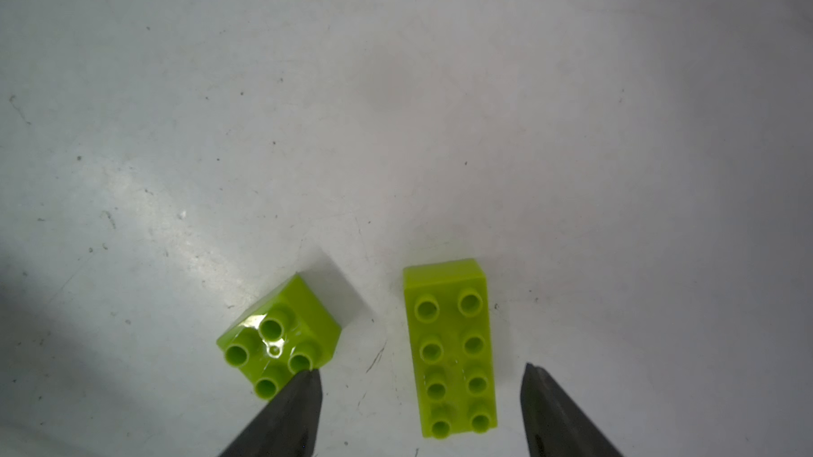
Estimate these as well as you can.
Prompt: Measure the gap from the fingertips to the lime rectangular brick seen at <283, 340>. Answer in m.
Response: About 0.056 metres.

